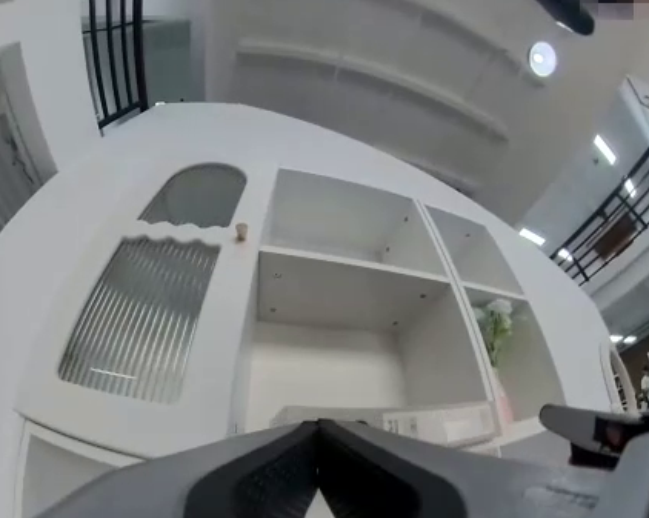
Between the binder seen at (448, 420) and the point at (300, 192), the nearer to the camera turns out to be the binder seen at (448, 420).
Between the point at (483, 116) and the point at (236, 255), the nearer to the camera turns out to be the point at (236, 255).
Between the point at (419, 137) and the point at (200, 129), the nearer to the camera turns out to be the point at (200, 129).
